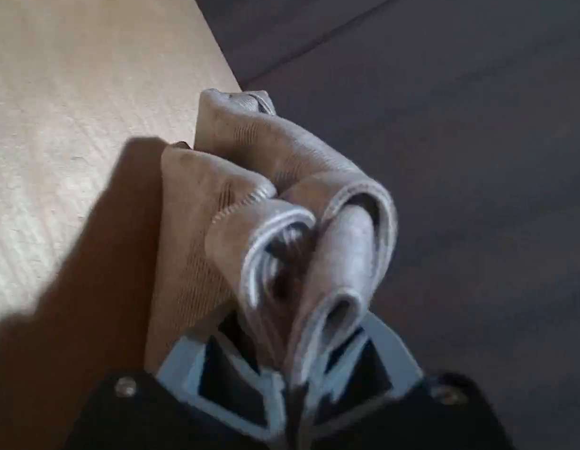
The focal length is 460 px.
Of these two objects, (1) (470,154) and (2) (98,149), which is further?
(1) (470,154)

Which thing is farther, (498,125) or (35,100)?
(498,125)

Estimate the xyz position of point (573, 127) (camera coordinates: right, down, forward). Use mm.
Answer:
(496, -162, 751)

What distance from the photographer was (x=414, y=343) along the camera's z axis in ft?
3.264

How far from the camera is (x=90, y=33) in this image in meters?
0.235

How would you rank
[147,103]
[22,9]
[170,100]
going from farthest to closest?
[170,100], [147,103], [22,9]

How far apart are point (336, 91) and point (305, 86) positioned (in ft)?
0.208

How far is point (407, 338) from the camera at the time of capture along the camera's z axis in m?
0.996

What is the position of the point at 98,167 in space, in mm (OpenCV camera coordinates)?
(-90, -26, 212)

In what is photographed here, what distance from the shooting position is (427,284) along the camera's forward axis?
3.082 feet

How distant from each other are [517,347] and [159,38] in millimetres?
915

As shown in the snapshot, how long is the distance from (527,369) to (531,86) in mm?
568

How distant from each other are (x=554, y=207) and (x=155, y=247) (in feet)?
2.623

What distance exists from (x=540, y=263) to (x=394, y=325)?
32.2 centimetres

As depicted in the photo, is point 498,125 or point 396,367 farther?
point 498,125

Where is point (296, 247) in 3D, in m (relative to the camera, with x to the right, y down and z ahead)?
(0.002, 0.006, 0.110)

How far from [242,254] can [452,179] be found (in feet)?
2.684

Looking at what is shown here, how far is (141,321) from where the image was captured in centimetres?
20.5

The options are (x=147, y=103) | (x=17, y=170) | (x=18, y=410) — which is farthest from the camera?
(x=147, y=103)

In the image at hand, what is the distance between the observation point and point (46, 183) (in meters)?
0.185

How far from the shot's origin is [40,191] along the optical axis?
7.14 inches

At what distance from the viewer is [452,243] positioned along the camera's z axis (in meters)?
0.894

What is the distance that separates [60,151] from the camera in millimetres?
195
